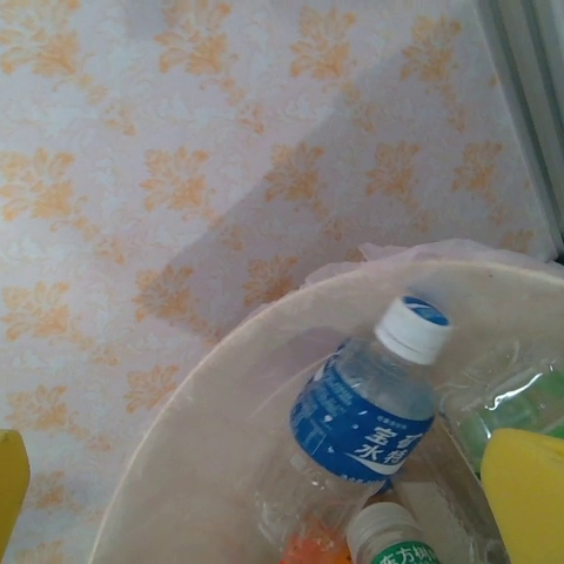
- Not the length, the width: how wide is the white cap at pixel (x=414, y=329)? Roughly is fine. Don't use digits.
- thirty-one millimetres
- How wide does the hand have to open to take the bottle at pixel (x=361, y=414)? Roughly is fine. Don't use digits.
- fifty-nine millimetres
- Checking: how far is the white cap at pixel (x=414, y=329) from my camera right now? Roughly is fine. Don't use digits.
- two hundred fifteen millimetres
